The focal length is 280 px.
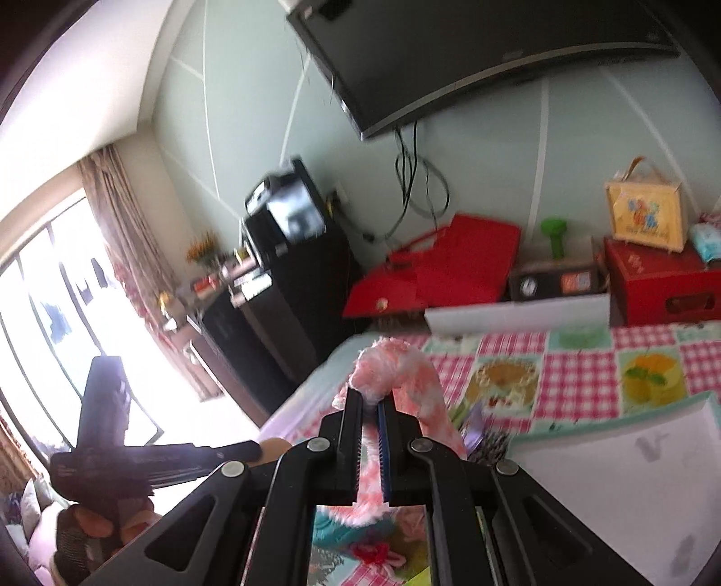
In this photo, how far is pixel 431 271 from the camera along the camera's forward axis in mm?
565

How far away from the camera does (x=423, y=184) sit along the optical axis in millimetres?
750

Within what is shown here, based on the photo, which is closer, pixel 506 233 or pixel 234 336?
pixel 506 233

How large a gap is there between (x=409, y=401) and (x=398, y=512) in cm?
21.8

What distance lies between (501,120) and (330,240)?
64.8 centimetres

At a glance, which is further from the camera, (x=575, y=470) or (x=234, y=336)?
(x=234, y=336)

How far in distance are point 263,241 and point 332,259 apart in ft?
0.77

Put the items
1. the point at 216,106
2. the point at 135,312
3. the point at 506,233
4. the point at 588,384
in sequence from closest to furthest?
the point at 588,384 → the point at 506,233 → the point at 216,106 → the point at 135,312

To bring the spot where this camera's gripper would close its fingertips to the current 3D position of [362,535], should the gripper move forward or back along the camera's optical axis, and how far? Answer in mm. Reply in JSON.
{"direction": "forward", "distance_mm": 79}

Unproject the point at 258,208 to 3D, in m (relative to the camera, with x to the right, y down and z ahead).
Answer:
(-0.344, -0.351, 0.796)

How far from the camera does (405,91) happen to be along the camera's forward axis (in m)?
0.47

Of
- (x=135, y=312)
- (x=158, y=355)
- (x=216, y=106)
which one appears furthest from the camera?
(x=158, y=355)

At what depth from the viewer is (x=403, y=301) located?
2.273 feet

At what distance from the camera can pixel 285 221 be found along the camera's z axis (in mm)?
1000

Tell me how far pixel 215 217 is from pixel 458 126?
166.2 centimetres

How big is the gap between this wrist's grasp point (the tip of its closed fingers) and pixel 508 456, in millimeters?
229

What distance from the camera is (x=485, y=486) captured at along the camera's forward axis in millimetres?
63

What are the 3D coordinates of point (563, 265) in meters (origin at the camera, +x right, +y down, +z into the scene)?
(0.357, -0.094, 0.400)

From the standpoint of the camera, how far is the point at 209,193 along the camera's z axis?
59.27 inches

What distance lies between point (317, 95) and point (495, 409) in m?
1.06

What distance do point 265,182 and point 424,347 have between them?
2.378 feet

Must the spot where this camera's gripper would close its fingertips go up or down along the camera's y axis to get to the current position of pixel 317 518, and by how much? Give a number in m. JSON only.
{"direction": "down", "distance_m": 0.160}

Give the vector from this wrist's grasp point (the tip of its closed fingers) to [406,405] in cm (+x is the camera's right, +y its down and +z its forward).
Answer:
(1.8, 0.6, -0.2)

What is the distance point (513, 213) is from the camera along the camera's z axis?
0.64m

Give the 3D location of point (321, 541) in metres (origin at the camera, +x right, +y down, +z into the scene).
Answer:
(-0.042, 0.210, 0.195)

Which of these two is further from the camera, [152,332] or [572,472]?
[152,332]

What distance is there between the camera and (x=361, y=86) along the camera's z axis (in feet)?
1.71
